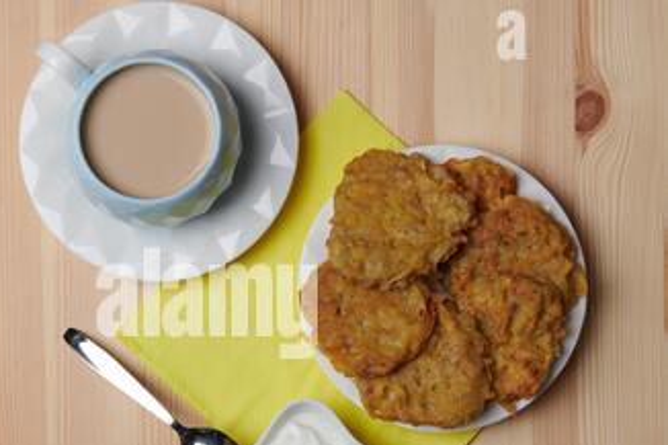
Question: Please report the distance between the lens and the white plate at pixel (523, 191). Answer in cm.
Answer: Around 90.2 centimeters.

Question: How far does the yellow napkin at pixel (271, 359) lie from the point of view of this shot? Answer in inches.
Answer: Somewhere near 36.6 inches.

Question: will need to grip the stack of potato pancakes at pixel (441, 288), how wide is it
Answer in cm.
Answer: Roughly 16.0 centimeters.

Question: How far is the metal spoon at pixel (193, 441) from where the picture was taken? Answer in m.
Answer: Estimated at 0.913 meters.

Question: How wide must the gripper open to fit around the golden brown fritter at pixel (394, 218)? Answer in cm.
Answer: About 7.8 centimeters, judging by the image.

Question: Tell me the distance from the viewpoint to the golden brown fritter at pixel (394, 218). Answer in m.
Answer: Roughly 0.883 meters.

